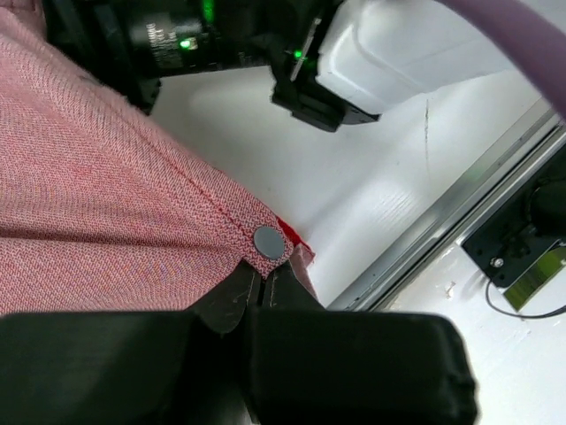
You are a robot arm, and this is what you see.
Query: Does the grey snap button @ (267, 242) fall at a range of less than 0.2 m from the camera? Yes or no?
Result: Yes.
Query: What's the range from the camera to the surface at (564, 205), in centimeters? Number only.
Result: 33.1
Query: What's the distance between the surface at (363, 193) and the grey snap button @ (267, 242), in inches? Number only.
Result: 10.4
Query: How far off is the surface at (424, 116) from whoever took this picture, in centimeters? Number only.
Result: 36.9
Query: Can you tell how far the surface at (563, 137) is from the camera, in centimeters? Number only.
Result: 37.4
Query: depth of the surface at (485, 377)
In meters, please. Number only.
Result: 0.404
